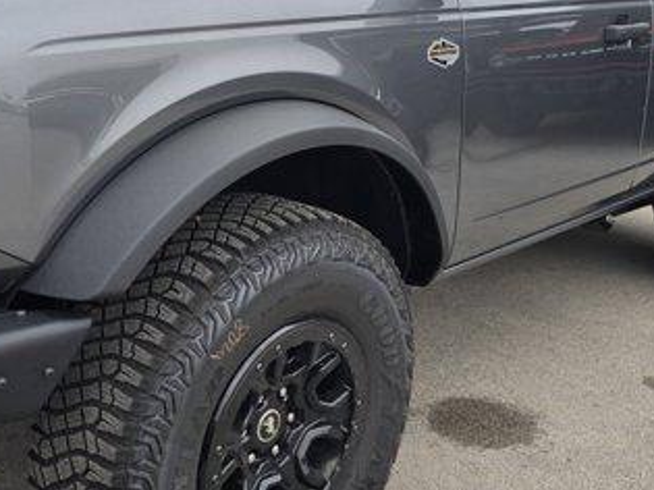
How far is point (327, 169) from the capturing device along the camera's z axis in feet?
7.56

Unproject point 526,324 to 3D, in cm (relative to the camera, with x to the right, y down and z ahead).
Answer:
(76, 30, 379)

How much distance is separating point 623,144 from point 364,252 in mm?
1448

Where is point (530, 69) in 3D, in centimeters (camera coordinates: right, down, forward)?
(55, -48, 261)

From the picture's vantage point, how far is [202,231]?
182 cm

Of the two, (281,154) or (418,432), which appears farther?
(418,432)

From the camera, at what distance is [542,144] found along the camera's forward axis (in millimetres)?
2755

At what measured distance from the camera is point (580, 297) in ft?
13.5

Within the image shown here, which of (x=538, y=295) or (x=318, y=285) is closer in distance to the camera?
(x=318, y=285)

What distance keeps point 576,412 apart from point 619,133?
2.91 feet

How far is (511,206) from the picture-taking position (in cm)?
275

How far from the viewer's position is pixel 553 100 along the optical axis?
108 inches

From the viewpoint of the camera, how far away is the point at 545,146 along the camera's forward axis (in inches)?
109

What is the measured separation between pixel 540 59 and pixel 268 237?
1.18 m

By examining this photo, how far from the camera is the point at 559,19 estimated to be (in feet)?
8.88

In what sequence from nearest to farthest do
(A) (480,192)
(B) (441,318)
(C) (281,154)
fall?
1. (C) (281,154)
2. (A) (480,192)
3. (B) (441,318)

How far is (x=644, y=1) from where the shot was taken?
3.11m

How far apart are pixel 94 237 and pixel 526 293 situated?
9.27 ft

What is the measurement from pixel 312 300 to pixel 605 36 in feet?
4.92

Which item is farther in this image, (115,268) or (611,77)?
(611,77)

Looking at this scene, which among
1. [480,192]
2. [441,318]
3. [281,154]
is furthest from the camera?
[441,318]

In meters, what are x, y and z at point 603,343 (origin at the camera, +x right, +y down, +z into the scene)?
(1.01, 0.35, 3.65)

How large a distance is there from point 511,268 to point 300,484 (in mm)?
2572
